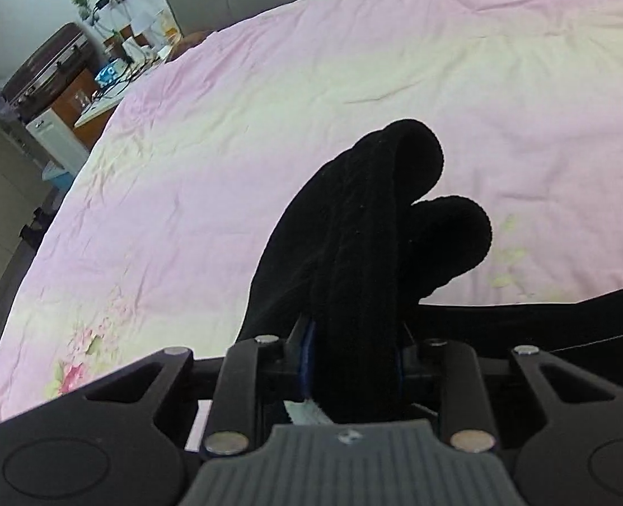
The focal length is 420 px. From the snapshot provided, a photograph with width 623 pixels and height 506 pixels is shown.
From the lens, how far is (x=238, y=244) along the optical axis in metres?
0.589

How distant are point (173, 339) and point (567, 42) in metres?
0.725

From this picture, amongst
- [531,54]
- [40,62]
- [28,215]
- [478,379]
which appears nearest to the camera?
[478,379]

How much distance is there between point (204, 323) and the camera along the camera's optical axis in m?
0.544

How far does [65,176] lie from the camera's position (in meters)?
2.294

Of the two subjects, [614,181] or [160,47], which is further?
[160,47]

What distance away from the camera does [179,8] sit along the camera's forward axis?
4.385 feet

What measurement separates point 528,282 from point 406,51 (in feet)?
1.551

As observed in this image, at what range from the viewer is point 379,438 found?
0.058 metres

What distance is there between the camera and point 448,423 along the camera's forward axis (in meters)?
0.063

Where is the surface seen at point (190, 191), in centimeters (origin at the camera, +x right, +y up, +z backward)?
(-21.9, 10.8, -72.4)

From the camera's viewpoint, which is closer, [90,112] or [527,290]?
[527,290]

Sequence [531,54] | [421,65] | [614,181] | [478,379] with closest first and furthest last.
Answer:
[478,379] < [614,181] < [531,54] < [421,65]

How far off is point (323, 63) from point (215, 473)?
31.17 inches

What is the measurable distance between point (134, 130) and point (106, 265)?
447 millimetres

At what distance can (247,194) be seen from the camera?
641 millimetres

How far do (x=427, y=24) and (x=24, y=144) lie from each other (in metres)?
3.198

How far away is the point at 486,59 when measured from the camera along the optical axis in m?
0.543

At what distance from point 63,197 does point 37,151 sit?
43.7 centimetres

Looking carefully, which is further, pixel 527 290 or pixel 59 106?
pixel 59 106

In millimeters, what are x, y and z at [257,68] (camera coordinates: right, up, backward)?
(-124, 399, -845)

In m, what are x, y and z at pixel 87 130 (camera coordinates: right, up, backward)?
(-1.095, 0.561, -1.745)

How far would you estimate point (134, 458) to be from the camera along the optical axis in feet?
0.177
